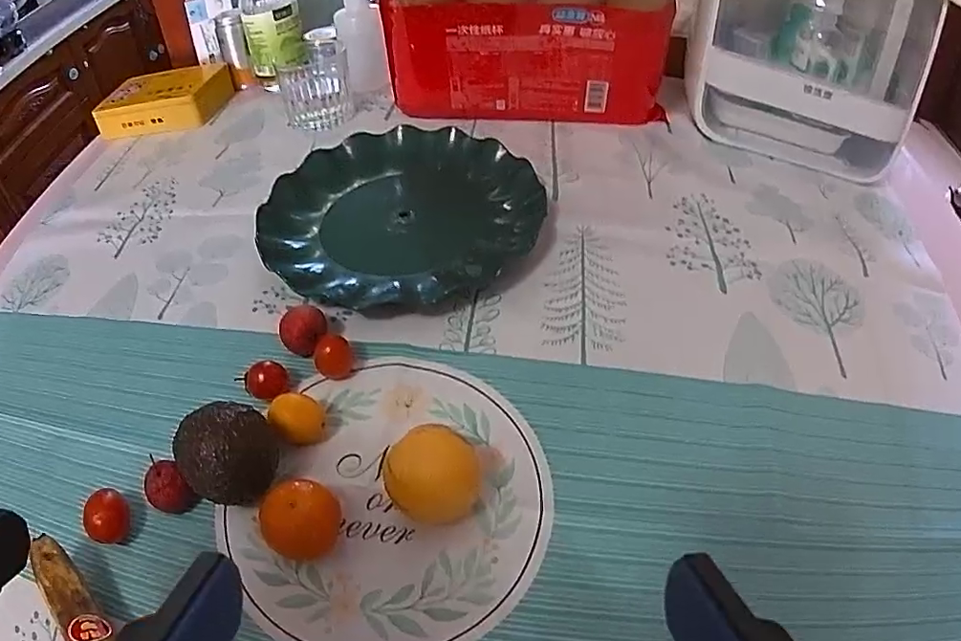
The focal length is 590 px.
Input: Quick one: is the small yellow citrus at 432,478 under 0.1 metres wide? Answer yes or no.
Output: Yes.
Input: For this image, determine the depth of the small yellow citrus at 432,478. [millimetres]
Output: About 299 millimetres.
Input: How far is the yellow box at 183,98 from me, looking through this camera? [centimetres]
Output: About 59.6 centimetres.
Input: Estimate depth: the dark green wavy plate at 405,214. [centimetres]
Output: About 48.0 centimetres.
